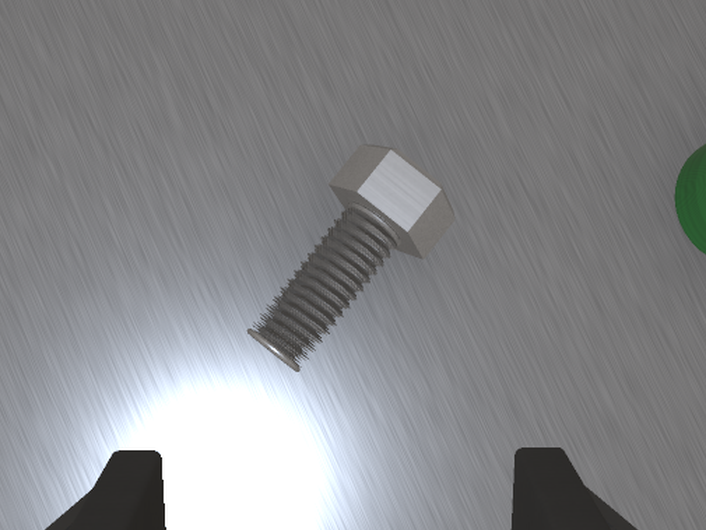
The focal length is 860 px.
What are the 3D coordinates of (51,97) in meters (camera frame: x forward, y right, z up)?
(0.268, -0.094, 0.052)

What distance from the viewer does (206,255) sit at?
26.5 cm

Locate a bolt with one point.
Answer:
(357, 245)

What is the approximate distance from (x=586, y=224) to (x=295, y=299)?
0.324 ft

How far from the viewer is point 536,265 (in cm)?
27.4

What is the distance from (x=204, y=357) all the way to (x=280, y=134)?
0.240 ft

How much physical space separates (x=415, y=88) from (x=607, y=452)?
12.9 centimetres

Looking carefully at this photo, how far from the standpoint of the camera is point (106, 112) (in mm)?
268

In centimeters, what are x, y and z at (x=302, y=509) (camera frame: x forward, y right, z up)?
(25.8, -1.5, -7.3)

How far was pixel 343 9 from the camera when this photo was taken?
279 millimetres

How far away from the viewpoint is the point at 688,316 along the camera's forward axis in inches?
10.86

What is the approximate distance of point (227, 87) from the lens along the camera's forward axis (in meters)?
0.273

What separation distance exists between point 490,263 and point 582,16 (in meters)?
0.088

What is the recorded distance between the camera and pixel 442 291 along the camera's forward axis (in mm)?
270

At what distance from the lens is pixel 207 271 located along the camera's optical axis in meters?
0.265
